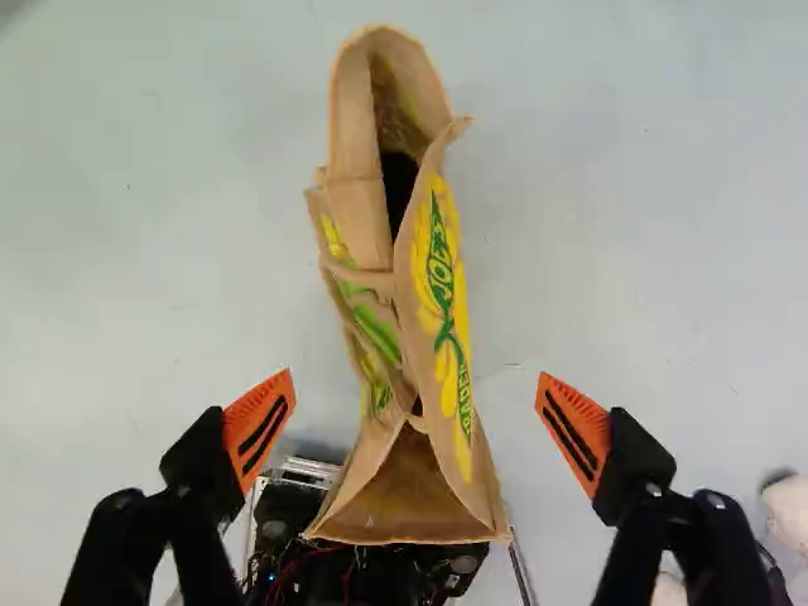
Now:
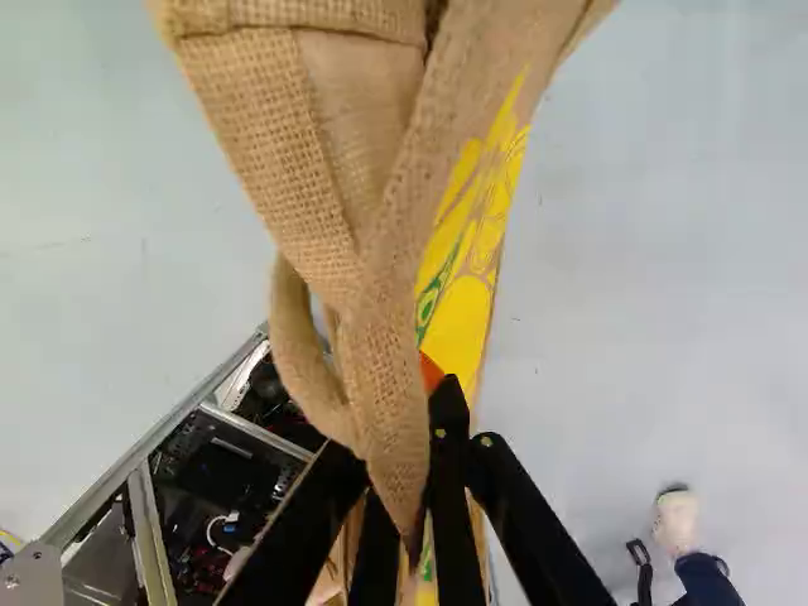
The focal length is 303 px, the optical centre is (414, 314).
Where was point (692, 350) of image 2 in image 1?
[736, 328]
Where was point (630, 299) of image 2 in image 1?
[636, 301]
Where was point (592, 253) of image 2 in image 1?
[569, 270]
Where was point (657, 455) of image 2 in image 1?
[741, 450]
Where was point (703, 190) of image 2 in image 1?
[672, 156]
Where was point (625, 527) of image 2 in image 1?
hidden
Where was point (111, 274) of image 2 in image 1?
[113, 446]
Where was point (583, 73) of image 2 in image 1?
[477, 97]
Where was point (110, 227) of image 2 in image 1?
[96, 407]
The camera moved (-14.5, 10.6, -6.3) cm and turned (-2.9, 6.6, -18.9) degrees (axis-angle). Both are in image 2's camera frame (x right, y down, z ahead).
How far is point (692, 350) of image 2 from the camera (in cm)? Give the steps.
In image 1: (736, 328)
Lens distortion: too large to triangulate
Depth ≈ 73.6 cm
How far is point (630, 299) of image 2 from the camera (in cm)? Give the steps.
In image 1: (636, 301)
Lens distortion: small
With the camera's turn undone = (636, 301) rotated by (2.9, -6.6, 18.9) degrees = (582, 349)
Parallax in y = 349 - 299 = 50 px
Pixels from centre = 349 - 314 = 35 px
Depth = (focal length × move down - pixels from centre × move ahead) / parallax = (303 × 10.6 - 35 × (-6.3)) / 50 = (3211.8 - (-220.5)) / 50 = 3432.3 / 50 = 68.6 cm
